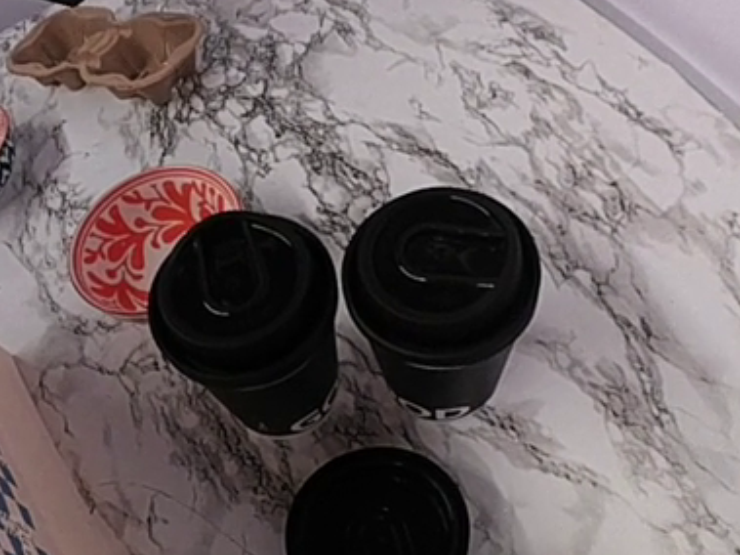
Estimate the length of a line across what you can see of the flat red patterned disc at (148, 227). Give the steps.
True span ≈ 11.2 cm
Edge pixels: (86, 299), (201, 168)
Span in the image = √((201 − 86)² + (299 − 168)²) = 174 px
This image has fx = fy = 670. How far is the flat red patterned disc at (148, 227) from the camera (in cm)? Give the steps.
Depth = focal length × true span ÷ span in the image = 670 × 11.2 ÷ 174 = 43.1 cm
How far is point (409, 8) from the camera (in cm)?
57.8
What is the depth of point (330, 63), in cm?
55.3
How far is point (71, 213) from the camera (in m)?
0.521
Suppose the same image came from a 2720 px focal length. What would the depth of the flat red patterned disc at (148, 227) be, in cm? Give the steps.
Depth = focal length × true span ÷ span in the image = 2720 × 11.2 ÷ 174 = 175.1 cm
